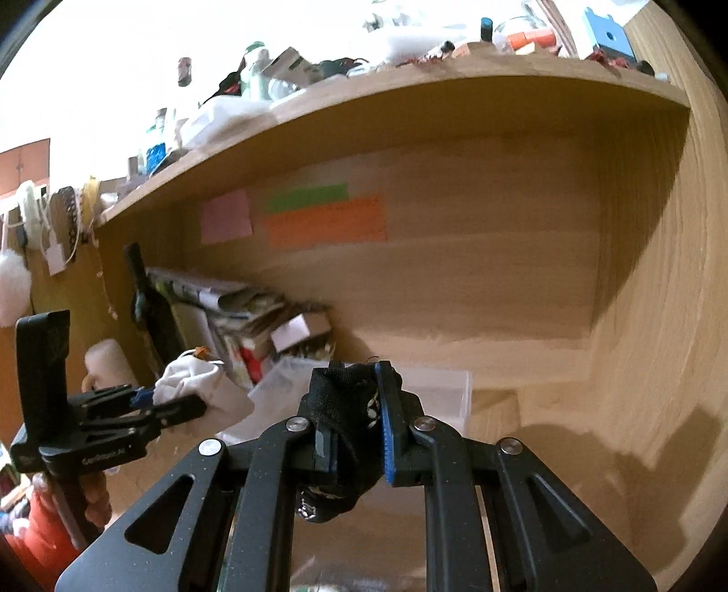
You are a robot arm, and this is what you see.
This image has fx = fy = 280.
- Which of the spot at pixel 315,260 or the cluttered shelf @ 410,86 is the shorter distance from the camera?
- The cluttered shelf @ 410,86
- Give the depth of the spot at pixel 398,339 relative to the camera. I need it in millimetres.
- 445 mm
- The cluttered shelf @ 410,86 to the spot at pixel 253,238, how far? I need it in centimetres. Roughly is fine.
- 41 cm
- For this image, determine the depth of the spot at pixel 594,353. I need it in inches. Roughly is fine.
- 12 in
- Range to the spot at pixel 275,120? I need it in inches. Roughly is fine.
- 6 in
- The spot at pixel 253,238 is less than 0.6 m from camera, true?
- Yep
